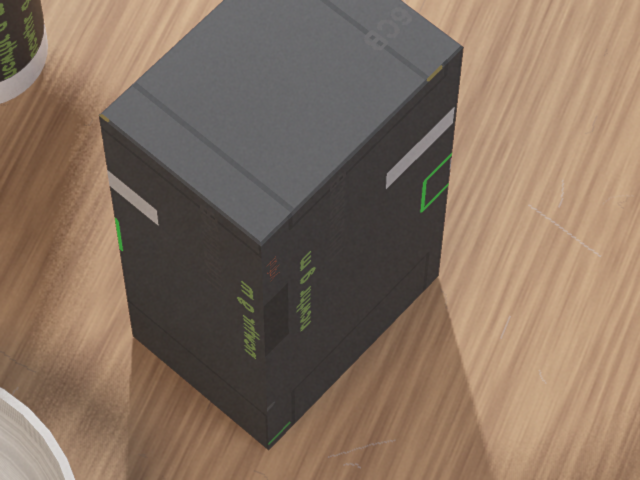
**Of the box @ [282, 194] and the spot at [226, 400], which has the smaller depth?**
Going with the box @ [282, 194].

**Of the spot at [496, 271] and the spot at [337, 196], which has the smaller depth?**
Going with the spot at [337, 196].

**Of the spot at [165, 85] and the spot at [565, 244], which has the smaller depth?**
Going with the spot at [165, 85].

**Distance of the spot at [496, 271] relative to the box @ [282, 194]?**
That's roughly 7.4 inches.

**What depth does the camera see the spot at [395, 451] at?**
34.0 inches.

